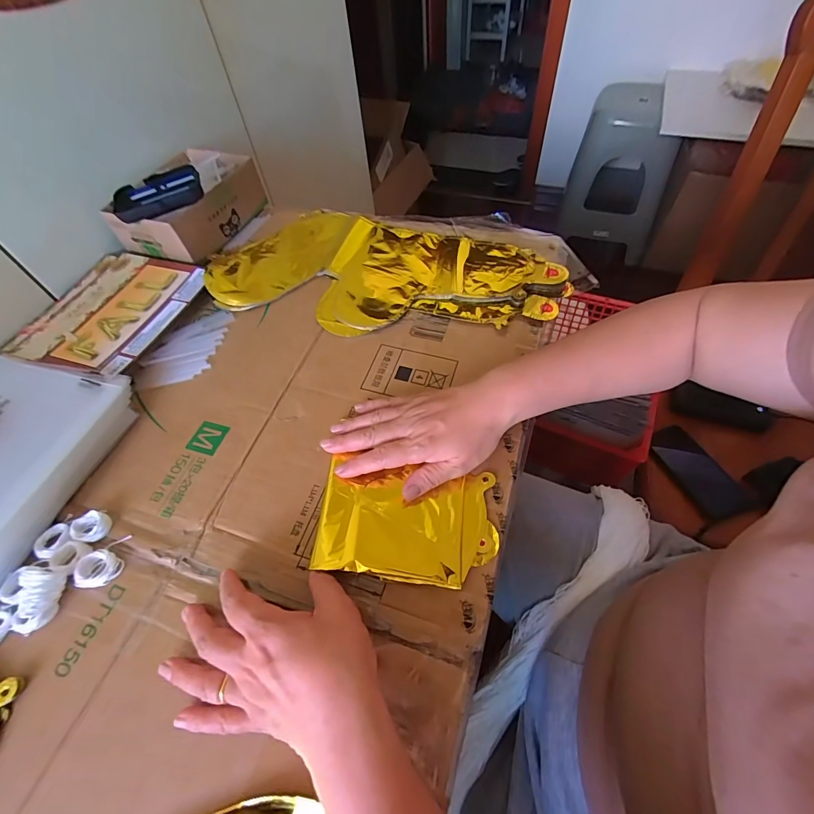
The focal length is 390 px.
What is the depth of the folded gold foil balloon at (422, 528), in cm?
33.1
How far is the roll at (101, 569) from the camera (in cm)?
32.0
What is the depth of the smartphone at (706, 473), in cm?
68.6
